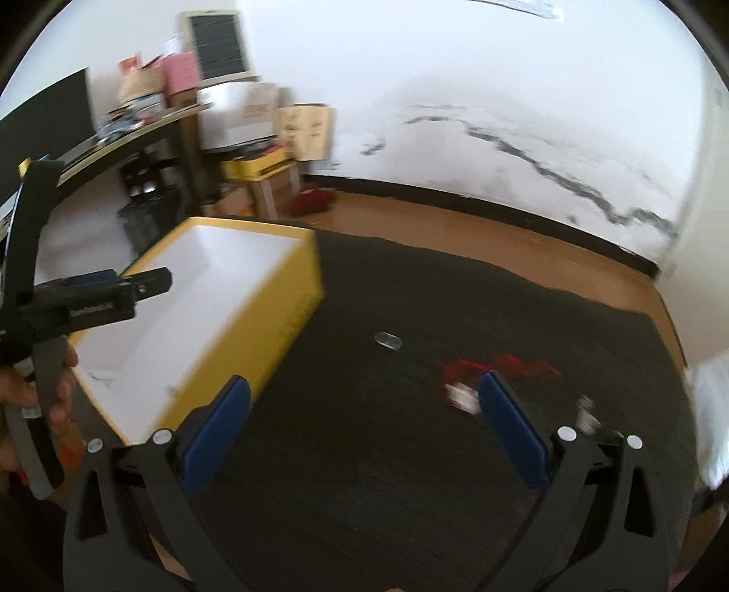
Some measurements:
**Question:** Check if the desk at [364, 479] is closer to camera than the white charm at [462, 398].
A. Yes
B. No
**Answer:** A

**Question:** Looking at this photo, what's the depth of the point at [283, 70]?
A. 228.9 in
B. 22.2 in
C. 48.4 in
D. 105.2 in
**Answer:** C

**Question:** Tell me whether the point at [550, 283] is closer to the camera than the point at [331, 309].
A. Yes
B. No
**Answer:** B

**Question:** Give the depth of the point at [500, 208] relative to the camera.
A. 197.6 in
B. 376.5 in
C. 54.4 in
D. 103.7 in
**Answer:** C

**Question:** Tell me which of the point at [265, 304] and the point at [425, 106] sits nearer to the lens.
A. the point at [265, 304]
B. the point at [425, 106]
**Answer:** A

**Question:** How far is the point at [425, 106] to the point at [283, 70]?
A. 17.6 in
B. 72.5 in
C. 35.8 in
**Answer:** C

